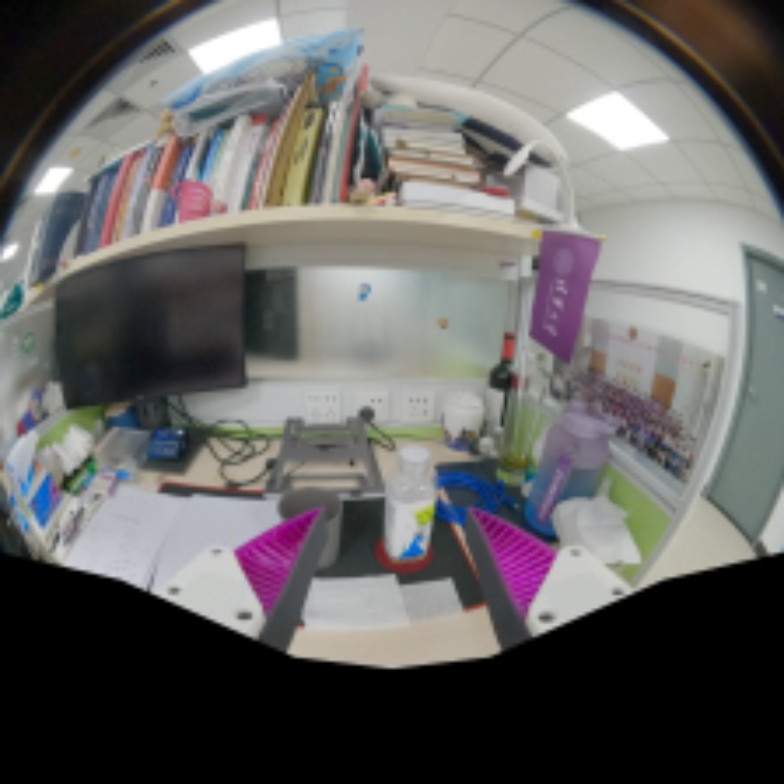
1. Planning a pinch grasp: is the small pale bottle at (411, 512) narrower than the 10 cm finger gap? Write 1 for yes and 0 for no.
1
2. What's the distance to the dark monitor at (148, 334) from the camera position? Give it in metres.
Estimated at 0.490 m.
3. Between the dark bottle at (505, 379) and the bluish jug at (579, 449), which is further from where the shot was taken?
That would be the dark bottle.
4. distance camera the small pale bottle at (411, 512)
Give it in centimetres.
35.8 cm from the camera.
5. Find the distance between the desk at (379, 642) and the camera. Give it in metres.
The camera is 0.266 m from the desk at (379, 642).
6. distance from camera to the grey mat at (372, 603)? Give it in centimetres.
32.1 cm, roughly.
